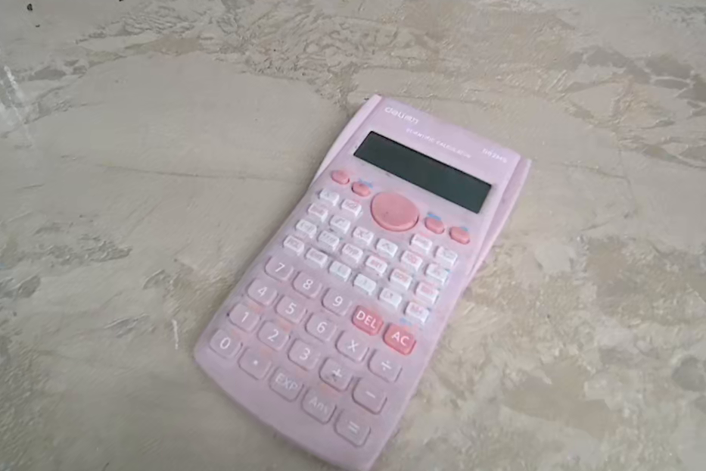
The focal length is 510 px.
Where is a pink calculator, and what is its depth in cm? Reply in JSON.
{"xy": [318, 344], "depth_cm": 18.0}
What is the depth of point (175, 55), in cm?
29.8
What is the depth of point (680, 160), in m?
0.26
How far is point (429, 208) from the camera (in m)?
0.21
